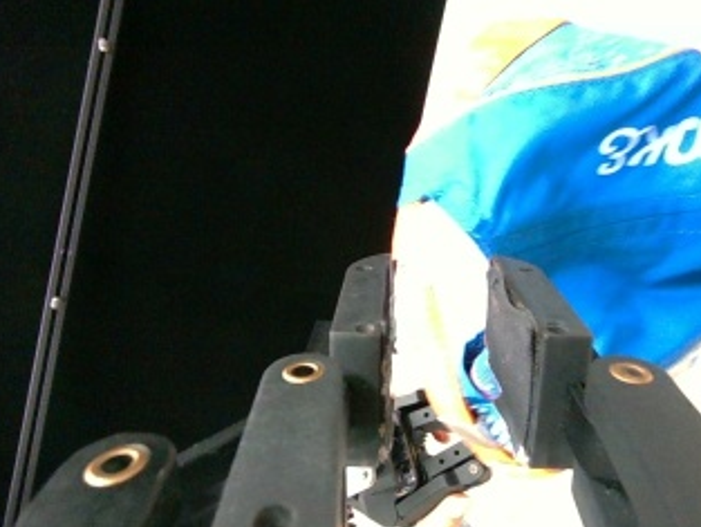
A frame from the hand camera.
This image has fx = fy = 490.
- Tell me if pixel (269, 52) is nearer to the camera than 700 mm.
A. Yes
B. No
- B
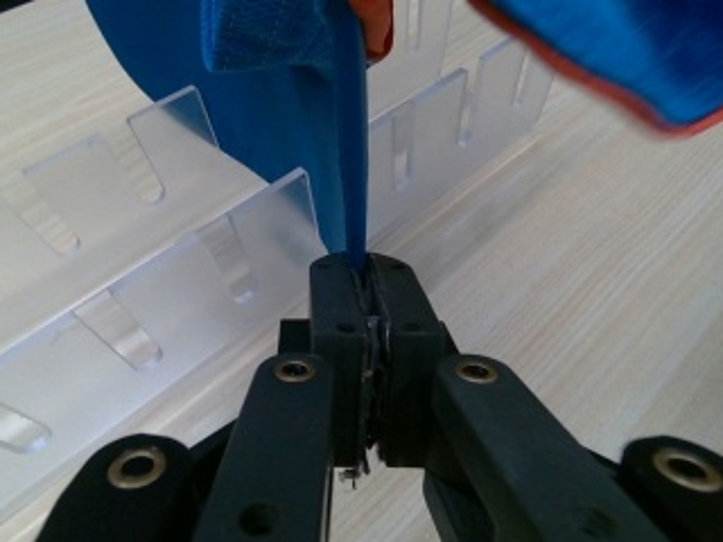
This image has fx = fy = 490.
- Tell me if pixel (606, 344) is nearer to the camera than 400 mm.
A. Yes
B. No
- A
